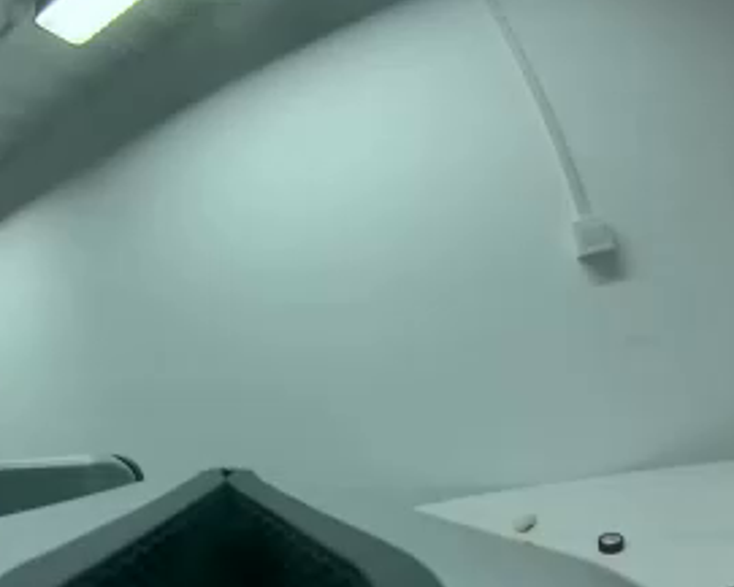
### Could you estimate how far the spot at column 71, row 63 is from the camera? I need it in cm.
Its depth is about 130.3 centimeters.

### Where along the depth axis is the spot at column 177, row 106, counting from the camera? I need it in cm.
It's roughly 135.8 centimeters from the lens.

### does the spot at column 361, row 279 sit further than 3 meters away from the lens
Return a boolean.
false

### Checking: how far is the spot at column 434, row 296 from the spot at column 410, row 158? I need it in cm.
About 39.1 centimeters.

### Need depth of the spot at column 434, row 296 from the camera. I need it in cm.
Depth: 112.7 centimeters.

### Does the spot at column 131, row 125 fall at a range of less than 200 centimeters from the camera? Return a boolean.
true

